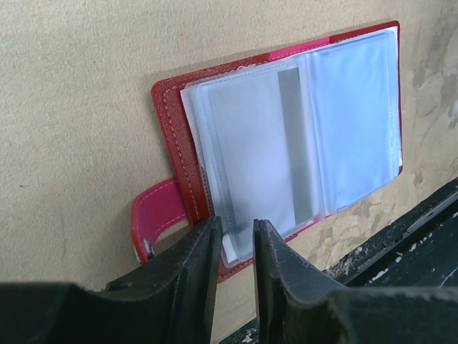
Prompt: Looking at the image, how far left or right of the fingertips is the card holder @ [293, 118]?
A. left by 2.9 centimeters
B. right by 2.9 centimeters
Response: B. right by 2.9 centimeters

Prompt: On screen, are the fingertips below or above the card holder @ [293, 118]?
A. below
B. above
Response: A. below

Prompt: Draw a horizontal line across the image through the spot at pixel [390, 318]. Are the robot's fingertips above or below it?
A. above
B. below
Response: A. above

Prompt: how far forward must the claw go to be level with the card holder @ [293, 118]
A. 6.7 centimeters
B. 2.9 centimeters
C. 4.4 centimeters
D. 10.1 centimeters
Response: C. 4.4 centimeters

